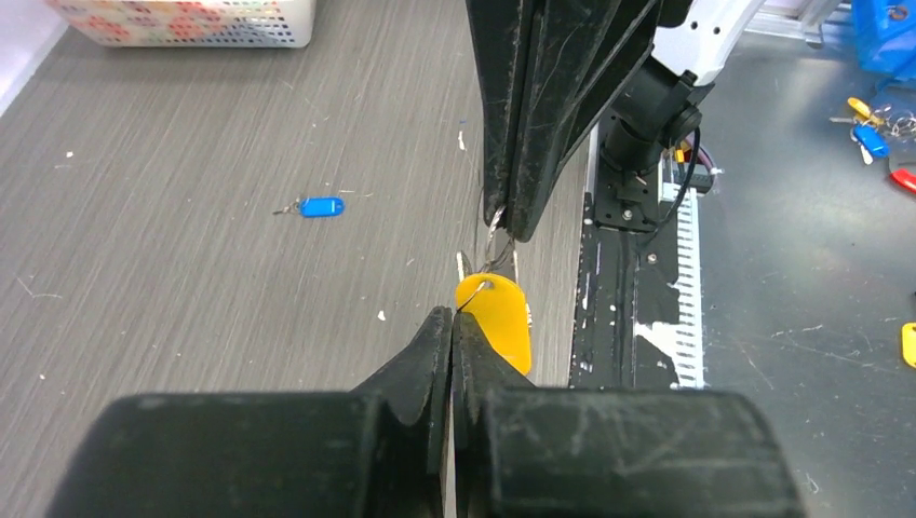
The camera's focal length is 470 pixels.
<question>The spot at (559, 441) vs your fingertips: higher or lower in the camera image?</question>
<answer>The spot at (559, 441) is lower in the camera image.</answer>
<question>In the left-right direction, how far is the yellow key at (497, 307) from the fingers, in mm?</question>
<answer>Something like 15mm right.</answer>
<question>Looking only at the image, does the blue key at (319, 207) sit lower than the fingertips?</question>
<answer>No.</answer>
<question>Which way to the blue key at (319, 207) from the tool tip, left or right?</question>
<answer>Looks like left.</answer>
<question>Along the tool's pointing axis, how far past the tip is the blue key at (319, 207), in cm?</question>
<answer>29.4cm in the pointing direction.</answer>
